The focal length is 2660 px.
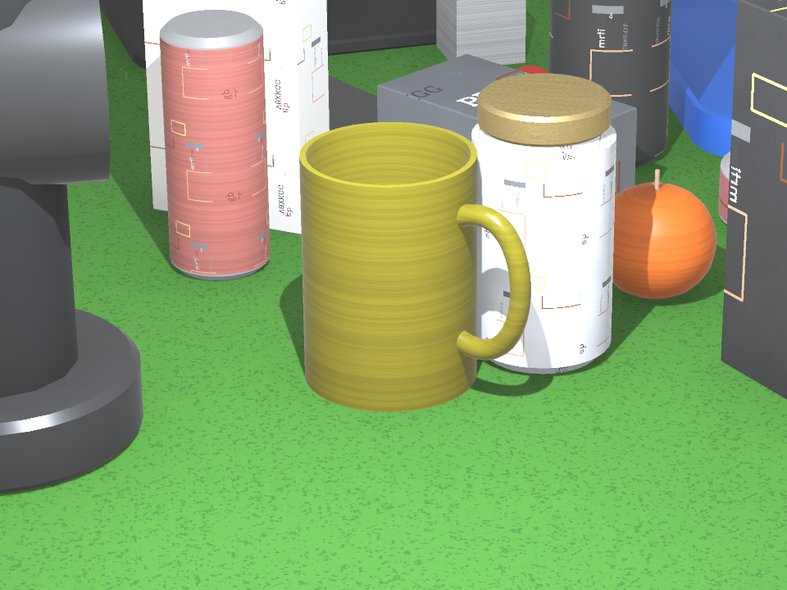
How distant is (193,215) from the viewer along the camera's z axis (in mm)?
1376

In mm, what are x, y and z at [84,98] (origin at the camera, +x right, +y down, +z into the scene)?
(-132, -84, 1131)

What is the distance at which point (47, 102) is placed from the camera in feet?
3.702

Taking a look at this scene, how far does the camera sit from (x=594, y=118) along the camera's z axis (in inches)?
48.83

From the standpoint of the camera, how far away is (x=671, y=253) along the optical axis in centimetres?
133.3

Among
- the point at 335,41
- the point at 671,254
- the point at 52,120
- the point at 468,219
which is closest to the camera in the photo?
the point at 52,120

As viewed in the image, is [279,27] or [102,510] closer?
[102,510]

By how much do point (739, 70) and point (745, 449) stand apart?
0.577 ft

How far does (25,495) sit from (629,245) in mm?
341

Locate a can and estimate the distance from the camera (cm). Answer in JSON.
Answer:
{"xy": [216, 143], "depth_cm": 135.7}

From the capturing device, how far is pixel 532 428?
4.060ft

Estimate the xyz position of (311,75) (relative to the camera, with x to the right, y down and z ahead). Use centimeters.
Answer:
(-4.4, -11.7, 142.3)

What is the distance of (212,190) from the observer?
1367mm

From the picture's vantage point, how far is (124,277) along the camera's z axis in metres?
1.398

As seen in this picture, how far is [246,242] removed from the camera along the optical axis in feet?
4.544

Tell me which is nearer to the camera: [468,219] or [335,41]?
[468,219]

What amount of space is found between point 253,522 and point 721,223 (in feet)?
1.334

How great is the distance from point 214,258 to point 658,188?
0.765 ft
